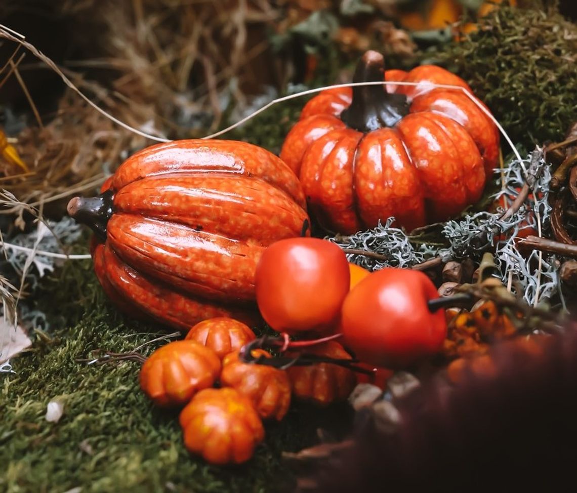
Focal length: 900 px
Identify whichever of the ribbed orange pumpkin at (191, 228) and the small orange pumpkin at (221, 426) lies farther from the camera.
the ribbed orange pumpkin
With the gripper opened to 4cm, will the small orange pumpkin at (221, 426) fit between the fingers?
yes
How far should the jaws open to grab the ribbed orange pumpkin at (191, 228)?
7cm
